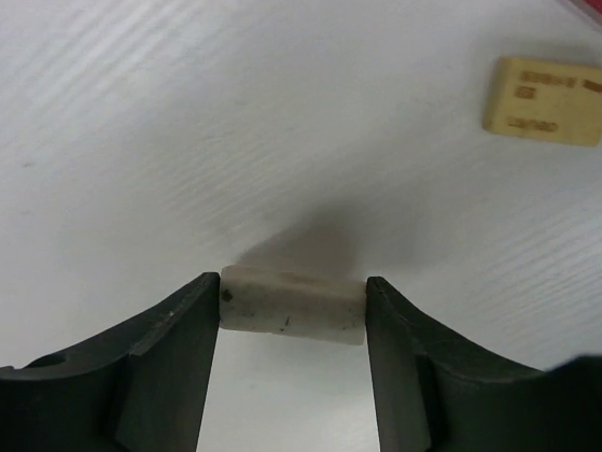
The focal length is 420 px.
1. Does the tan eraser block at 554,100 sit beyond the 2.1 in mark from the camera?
Yes
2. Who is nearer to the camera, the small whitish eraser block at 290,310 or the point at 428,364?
The point at 428,364
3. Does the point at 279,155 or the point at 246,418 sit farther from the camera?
The point at 246,418
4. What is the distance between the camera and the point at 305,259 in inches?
6.1 in
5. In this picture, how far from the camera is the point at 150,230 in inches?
6.1 in
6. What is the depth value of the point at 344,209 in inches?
5.7 in
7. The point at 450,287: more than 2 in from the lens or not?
Yes
